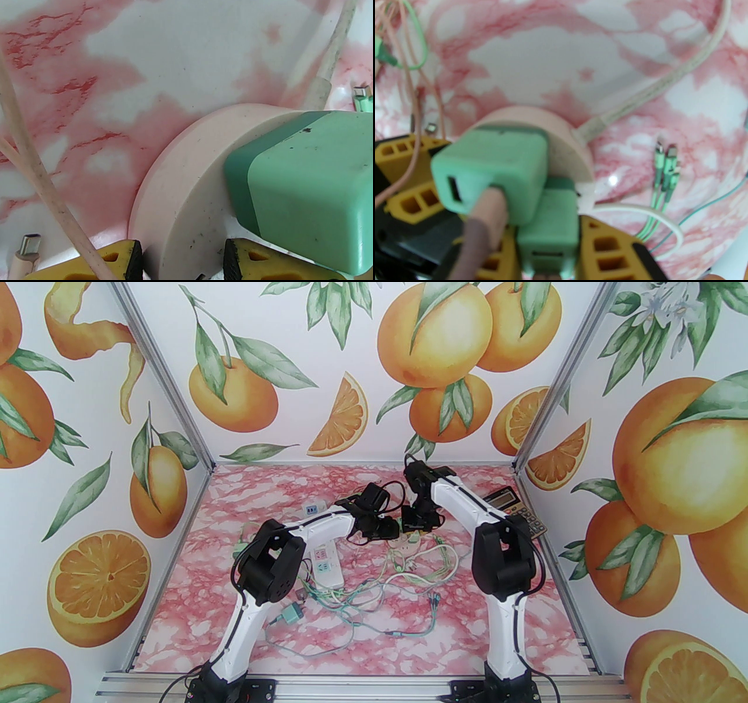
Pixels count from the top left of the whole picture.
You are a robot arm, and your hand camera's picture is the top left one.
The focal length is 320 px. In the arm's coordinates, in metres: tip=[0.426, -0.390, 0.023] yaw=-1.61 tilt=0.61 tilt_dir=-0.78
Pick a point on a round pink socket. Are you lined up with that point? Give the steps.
Round pink socket: pixel (181, 192)
Going straight down, the gripper lands at: (164, 242)
Offset right in the image: about 0.002 m
Offset up in the image: about 0.019 m
Image right, in the arm's axes = (cos(yaw), sin(yaw)) = (cos(-1.61), sin(-1.61)) = (-0.039, -0.999)
Image up, in the arm's axes = (-sin(yaw), cos(yaw)) = (0.999, -0.039)
Move = offset right * image right + offset up * image up = 0.002 * (-0.039, -0.999) + 0.019 * (0.999, -0.039) = (0.019, -0.003) m
New position = tip + move = (0.426, -0.390) + (0.019, -0.003) = (0.445, -0.393) m
Distance to move = sqrt(0.019^2 + (-0.003)^2) = 0.019 m
Lined up (within 0.02 m)? 0.019 < 0.02, so yes
